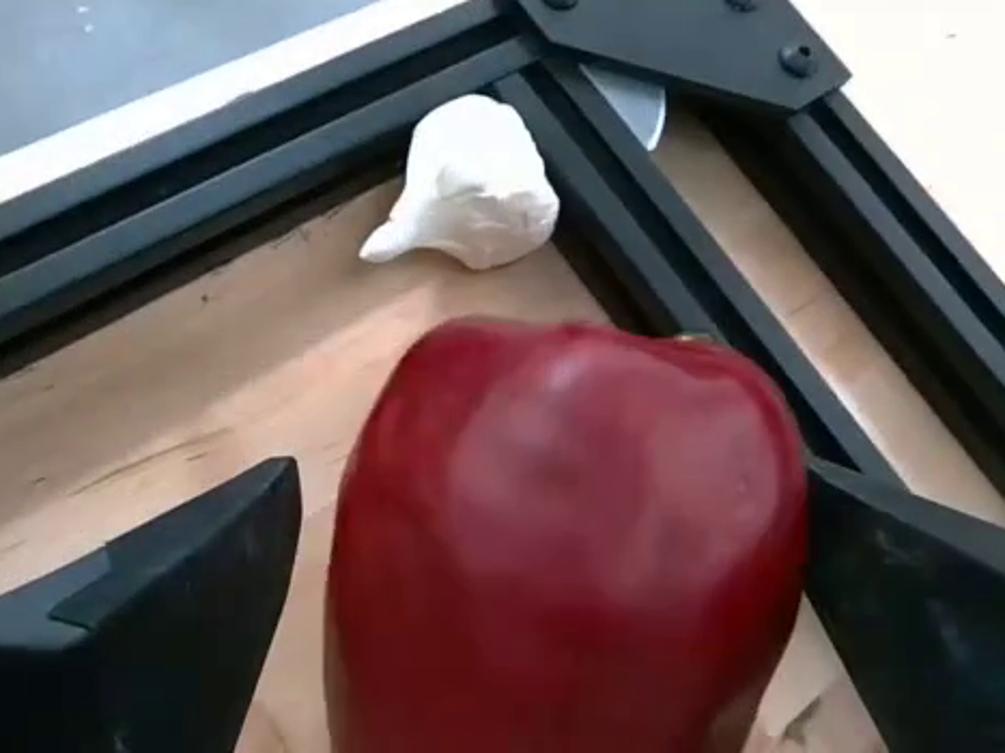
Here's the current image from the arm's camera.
For the dark red fruit located at (564, 560) and the garlic bulb to be equally far from the camera by moving only the garlic bulb, should the garlic bulb go toward the camera or away from the camera? toward the camera
Is it true that the garlic bulb is closer to the camera than the dark red fruit located at (564, 560)? no
Which has less clearance from the photo's top edge, the garlic bulb or the dark red fruit located at (564, 560)? the garlic bulb
Treating the image as a 2D array with row 0 at the bottom, is the dark red fruit located at (564, 560) in a lower-numbered row than the garlic bulb? yes
